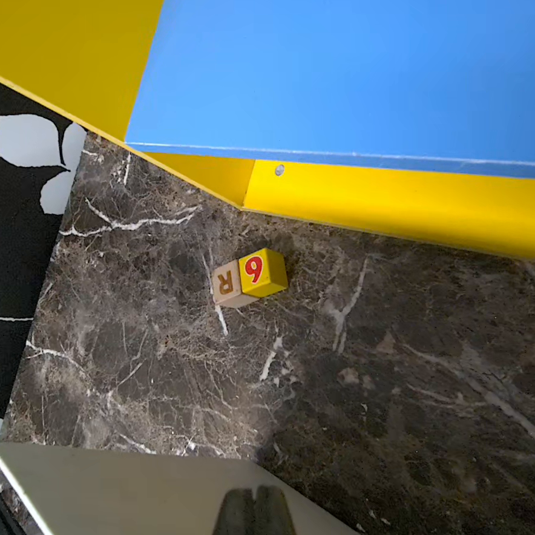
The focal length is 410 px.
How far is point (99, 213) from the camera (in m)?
0.551
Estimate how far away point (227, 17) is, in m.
0.242
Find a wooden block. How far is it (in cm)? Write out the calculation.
Location: (263, 267)
Opposite edges: (240, 276), (285, 269)
Apparent size = sqrt((285 - 240)^2 + (276 - 269)^2) = 46 px
True size: about 3.8 cm
Distance = focal length * true size / apparent size = 410 * 3.8 / 46 = 33.9 cm
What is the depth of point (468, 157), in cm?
14.7
